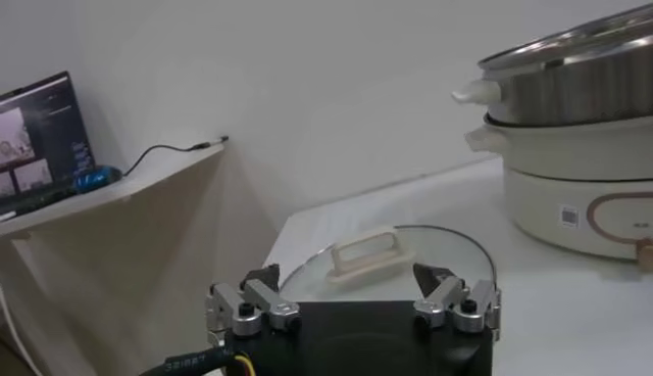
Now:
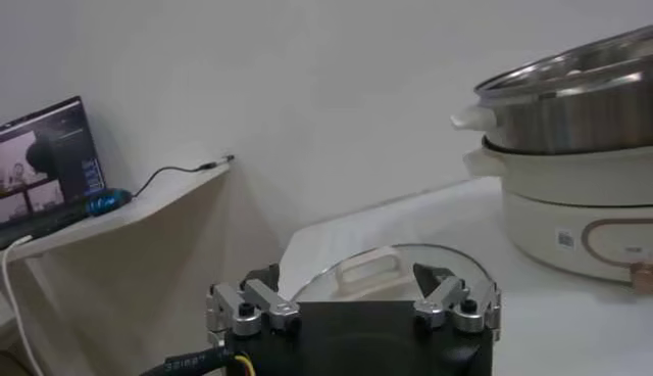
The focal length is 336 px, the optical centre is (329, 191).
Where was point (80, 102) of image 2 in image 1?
[67, 78]
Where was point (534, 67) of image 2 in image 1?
[540, 44]
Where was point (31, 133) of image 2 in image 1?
[16, 110]
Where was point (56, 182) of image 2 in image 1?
[44, 161]
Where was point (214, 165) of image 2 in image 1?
[208, 145]
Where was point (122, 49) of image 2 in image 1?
[113, 23]
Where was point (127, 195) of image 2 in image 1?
[116, 173]
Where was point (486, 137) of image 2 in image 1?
[488, 114]
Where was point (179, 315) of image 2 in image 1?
[171, 299]
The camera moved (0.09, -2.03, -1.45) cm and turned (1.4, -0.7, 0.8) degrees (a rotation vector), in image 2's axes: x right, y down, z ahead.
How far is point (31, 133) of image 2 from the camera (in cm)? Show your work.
Same point in image 1: (16, 110)
Lens distortion: small
Without the rotation = (16, 110) rotated by (-1.4, 0.7, -0.8) degrees = (24, 124)
Shift in y = 124 - 133 = -9 px, too small to triangulate
Estimated depth ≈ 78.2 cm
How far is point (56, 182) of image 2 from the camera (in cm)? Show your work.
Same point in image 1: (44, 161)
Lens distortion: small
Without the rotation = (44, 161) rotated by (-1.4, 0.7, -0.8) degrees = (51, 173)
Shift in y = 173 - 182 = -9 px, too small to triangulate
Estimated depth ≈ 78.4 cm
